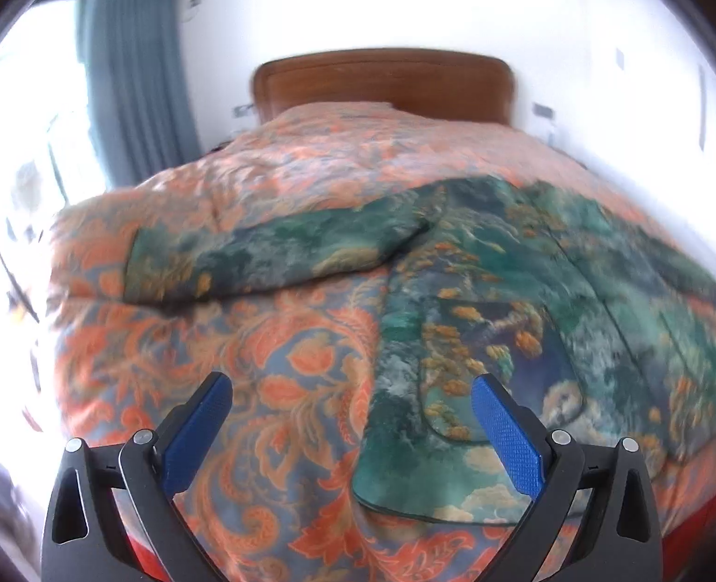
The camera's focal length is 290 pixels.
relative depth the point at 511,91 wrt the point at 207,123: -0.38 m
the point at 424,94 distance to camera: 1.51 m
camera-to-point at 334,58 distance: 1.40 m
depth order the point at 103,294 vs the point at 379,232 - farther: the point at 379,232
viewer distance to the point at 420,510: 0.14 m
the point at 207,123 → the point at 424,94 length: 1.66 m
